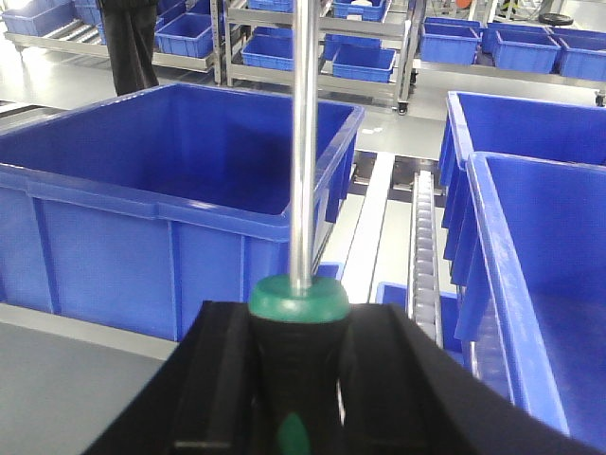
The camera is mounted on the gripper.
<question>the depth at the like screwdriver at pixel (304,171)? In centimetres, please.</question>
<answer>I'd say 10.8 centimetres.</answer>
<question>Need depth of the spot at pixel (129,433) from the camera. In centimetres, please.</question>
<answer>It's about 7.0 centimetres away.</answer>
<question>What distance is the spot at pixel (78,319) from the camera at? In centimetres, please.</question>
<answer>Roughly 47.0 centimetres from the viewpoint.</answer>
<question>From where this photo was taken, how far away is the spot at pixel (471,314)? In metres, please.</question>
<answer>It's about 0.471 metres away.</answer>
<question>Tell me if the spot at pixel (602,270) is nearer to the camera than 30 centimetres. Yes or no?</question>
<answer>No</answer>
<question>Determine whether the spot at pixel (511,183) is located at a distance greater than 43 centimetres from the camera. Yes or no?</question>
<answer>Yes</answer>
